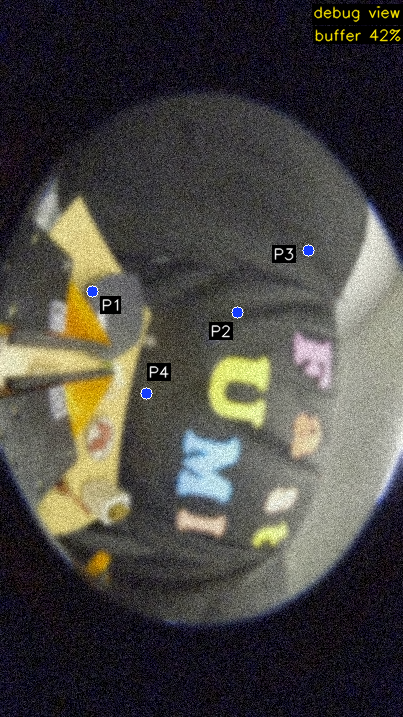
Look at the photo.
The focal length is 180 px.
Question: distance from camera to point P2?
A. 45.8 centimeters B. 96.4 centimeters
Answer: B

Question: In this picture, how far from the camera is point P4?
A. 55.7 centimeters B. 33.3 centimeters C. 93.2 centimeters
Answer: C

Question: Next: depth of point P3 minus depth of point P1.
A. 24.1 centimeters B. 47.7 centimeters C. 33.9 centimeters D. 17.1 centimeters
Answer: C

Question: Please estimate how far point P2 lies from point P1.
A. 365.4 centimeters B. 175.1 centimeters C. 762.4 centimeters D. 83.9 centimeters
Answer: D

